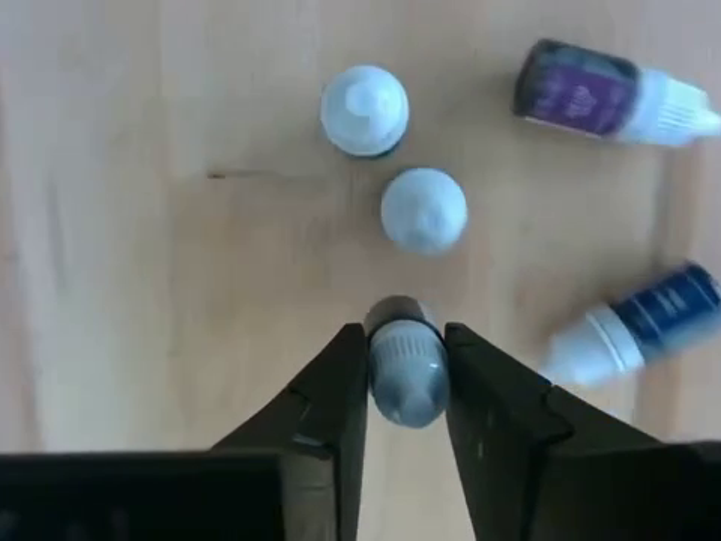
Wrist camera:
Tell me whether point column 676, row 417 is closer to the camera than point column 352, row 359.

No.

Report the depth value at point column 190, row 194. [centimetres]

13 cm.

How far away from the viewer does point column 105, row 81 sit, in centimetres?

13 cm.

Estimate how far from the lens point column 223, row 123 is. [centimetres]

13 cm.

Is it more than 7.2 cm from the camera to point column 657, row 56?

Yes.

